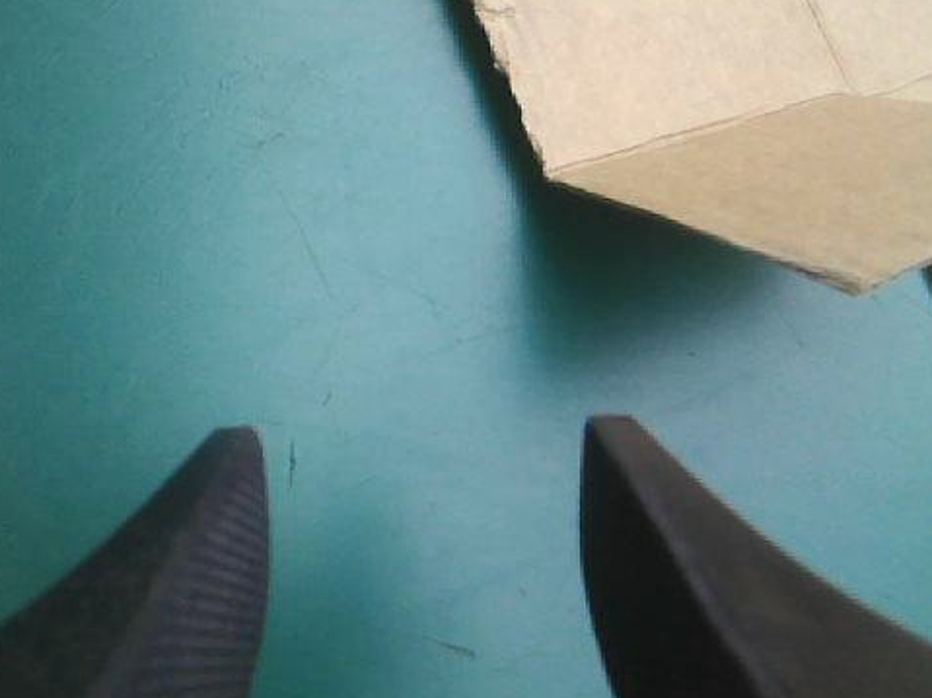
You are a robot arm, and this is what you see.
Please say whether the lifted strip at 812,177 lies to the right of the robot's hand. yes
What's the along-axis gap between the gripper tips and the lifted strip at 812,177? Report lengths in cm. Roughly 8.8 centimetres.
